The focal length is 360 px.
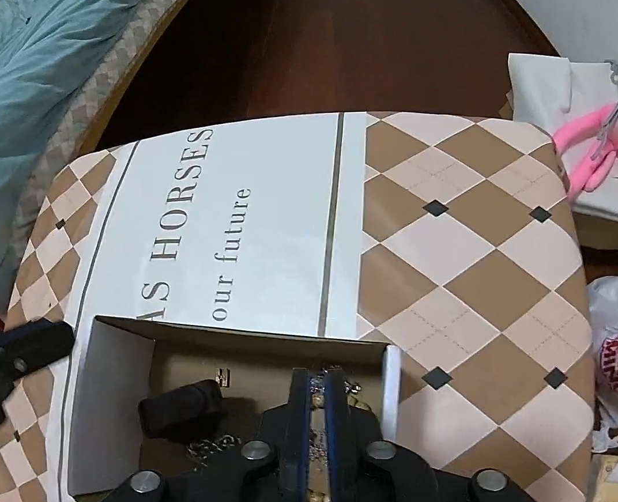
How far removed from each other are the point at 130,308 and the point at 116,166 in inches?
6.89

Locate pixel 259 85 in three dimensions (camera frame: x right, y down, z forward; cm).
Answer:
(-15.6, -52.9, 103.8)

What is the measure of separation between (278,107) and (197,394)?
3.097 ft

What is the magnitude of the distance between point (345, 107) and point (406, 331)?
841 mm

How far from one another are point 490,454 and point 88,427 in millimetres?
248

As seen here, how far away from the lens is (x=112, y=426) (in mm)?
188

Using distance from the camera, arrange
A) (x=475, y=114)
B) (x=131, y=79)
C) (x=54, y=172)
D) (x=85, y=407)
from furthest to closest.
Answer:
(x=475, y=114) → (x=131, y=79) → (x=54, y=172) → (x=85, y=407)

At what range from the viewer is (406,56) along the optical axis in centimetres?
98.2

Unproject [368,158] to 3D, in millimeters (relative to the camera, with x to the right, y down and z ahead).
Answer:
(47, -75, 277)

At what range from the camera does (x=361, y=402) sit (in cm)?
19.8

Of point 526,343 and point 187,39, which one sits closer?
point 526,343

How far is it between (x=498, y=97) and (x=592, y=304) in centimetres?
65.1

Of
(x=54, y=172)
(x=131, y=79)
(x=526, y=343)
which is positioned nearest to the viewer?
(x=526, y=343)

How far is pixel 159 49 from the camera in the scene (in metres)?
1.324

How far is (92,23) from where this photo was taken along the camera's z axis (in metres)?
0.455

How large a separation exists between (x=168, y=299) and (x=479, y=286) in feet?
0.747

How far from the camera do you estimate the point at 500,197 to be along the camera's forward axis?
24.0cm

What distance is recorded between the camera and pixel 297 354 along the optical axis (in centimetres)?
20.2

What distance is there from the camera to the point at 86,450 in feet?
0.528

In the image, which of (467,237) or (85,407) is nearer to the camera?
(85,407)

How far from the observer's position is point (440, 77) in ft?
3.017

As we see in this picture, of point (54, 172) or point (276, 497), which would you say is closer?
point (276, 497)

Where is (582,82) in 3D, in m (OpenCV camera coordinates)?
(0.600, -0.399, 0.551)
